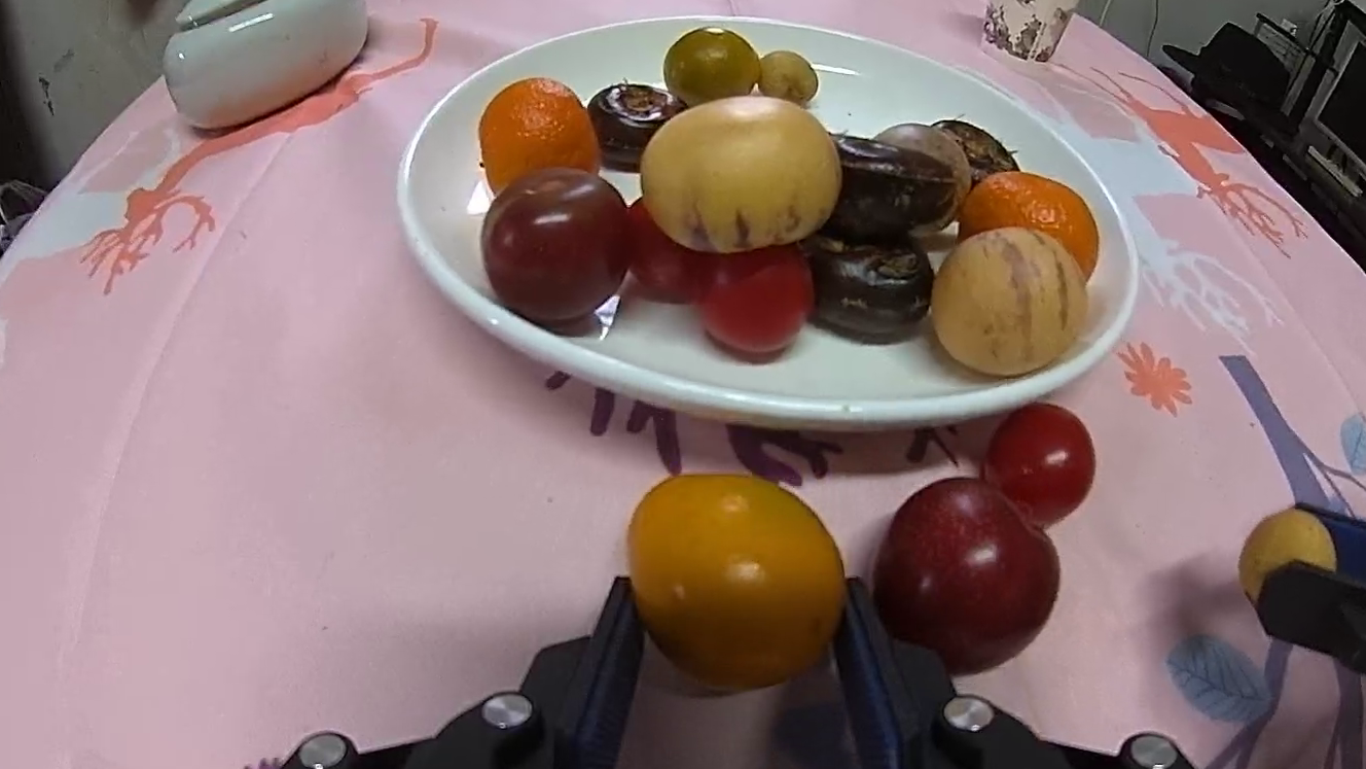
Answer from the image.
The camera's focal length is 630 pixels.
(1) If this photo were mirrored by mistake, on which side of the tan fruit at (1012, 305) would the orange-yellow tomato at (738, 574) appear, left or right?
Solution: Right.
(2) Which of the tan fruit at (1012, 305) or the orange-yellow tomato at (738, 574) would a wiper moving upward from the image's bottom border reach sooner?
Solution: The orange-yellow tomato.
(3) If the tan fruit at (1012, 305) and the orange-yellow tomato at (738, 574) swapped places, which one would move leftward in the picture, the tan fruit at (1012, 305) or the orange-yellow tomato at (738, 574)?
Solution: The tan fruit.
